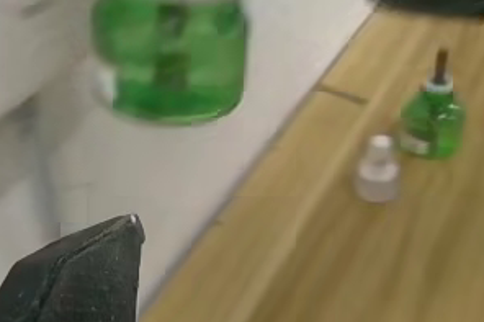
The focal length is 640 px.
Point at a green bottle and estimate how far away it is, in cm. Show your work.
Location: (432, 120)
Edges: (409, 102), (461, 106)
Apparent size = √((461 − 409)² + (106 − 102)²) = 52 px
True size ≈ 3.5 cm
Depth = focal length × true size / apparent size = 640 × 3.5 / 52 = 43.1 cm
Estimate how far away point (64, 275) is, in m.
0.079
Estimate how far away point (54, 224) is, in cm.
25.9
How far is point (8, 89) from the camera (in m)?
0.183
